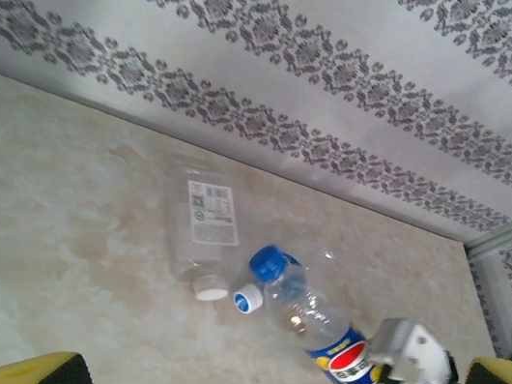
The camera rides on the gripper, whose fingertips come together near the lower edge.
Operator: Before grasping the small blue cap at (247, 300), does the gripper need to go left?
Robot: yes
Operator: From the camera, how far is the small blue cap at (247, 300)? (Unit: cm)
Robot: around 45.0 cm
